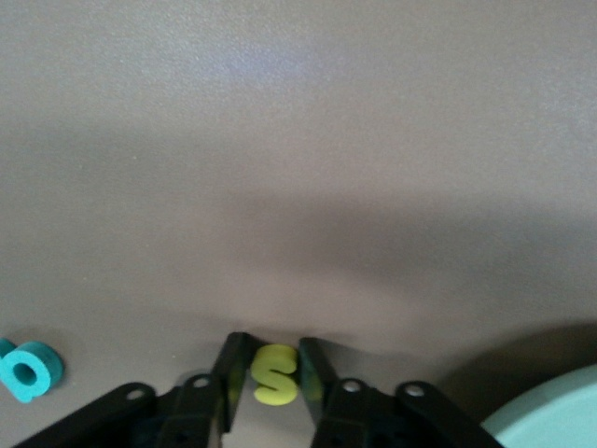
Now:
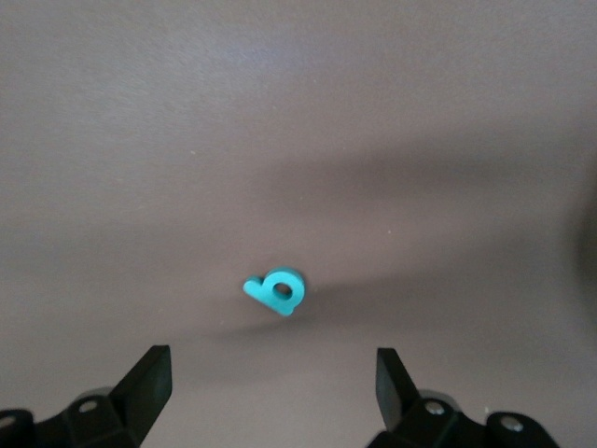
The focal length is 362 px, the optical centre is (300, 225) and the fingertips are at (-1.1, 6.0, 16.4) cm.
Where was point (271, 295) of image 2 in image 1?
[10, 373]
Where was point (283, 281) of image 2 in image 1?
[28, 363]
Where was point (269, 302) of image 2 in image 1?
[6, 381]
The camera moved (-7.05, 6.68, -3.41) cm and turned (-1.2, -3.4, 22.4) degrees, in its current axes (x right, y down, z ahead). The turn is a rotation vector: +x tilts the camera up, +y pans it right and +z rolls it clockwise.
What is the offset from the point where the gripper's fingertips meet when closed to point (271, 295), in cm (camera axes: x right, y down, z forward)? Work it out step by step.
Match in image 1: (10, 373)
Lens distortion: small
Corrected for the turn = (10, 373) rotated by (1.2, 3.4, -22.4) degrees = (118, 449)
Disparity in y = 449 − 295 = 154 px
Pixels from centre = 449 − 225 = 224 px
Depth = (focal length × move down − pixels from centre × move ahead) ÷ disparity = (362 × 6.68 − 224 × (-3.41)) ÷ 154 = (2418.16 − (-763.84)) ÷ 154 = 3182 ÷ 154 = 20.7 cm
Right of the camera = (x − centre x) × depth ÷ focal length = (271 − 300) × 20.7 ÷ 362 = -1.7 cm
Down from the camera = (y − centre y) × depth ÷ focal length = (295 − 225) × 20.7 ÷ 362 = 4.0 cm
Offset = (right, down, depth) − fingertips = (-1.7, 4.0, 20.7) − (-1.1, 6.0, 16.4) = (-0.6, -2.0, 4.3) cm
Would closing now pinch that exact spot? no
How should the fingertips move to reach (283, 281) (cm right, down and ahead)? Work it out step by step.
Match in image 1: (28, 363)
Lens distortion: small
Corrected for the turn = (28, 363) rotated by (1.2, 3.4, -22.4) degrees = (129, 434)
Disparity in x = 129 − 283 = -154 px
Pixels from centre = 129 − 300 = -171 px
Depth = (focal length × move right − pixels from centre × move ahead) ÷ disparity = (362 × (-7.05) − (-171) × (-3.41)) ÷ (-154) = (-2552.1 − 583.11) ÷ (-154) = -3135.21 ÷ (-154) = 20.4 cm
Right of the camera = (x − centre x) × depth ÷ focal length = (283 − 300) × 20.4 ÷ 362 = -1.0 cm
Down from the camera = (y − centre y) × depth ÷ focal length = (281 − 225) × 20.4 ÷ 362 = 3.2 cm
Offset = (right, down, depth) − fingertips = (-1.0, 3.2, 20.4) − (-1.1, 6.0, 16.4) = (0.1, -2.8, 4.0) cm
Would closing now pinch that exact spot? no
